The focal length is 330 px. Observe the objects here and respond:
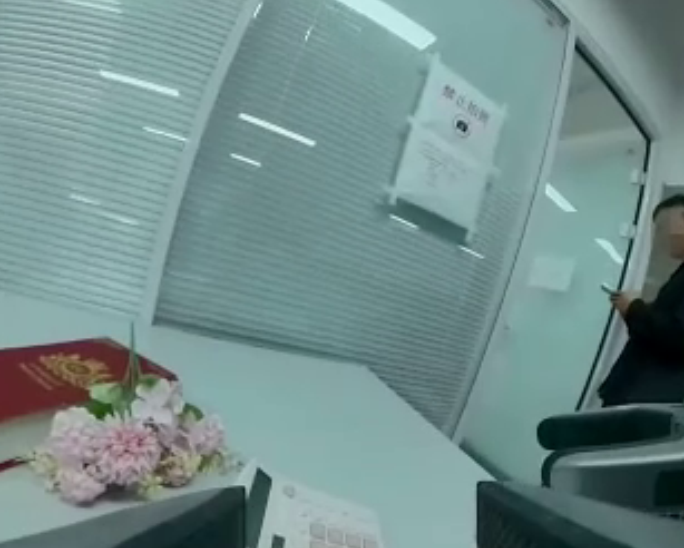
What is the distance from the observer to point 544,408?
1.73 m

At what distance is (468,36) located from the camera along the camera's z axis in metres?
1.06

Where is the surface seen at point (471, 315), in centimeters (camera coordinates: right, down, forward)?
(47.8, 14.5, 118.4)

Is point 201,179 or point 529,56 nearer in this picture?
point 201,179

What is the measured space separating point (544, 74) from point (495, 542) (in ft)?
5.48

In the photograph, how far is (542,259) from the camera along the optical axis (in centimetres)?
202.5

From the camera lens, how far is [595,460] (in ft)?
0.42

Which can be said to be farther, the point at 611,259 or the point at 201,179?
the point at 611,259

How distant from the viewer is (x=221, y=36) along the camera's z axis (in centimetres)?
80.1

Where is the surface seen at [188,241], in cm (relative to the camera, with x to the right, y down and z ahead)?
(-39.3, -9.0, 83.6)

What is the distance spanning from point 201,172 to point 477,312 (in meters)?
1.02

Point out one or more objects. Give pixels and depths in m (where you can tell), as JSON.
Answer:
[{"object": "person", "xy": [676, 321]}, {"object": "calculator", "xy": [319, 546], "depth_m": 0.226}]

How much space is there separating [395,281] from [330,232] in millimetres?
260

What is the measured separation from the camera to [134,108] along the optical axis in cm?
74.9

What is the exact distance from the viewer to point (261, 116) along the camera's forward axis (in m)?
0.87

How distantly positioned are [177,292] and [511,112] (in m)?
1.29

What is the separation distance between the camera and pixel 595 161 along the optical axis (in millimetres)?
1804

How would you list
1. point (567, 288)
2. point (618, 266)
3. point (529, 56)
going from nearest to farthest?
1. point (529, 56)
2. point (618, 266)
3. point (567, 288)
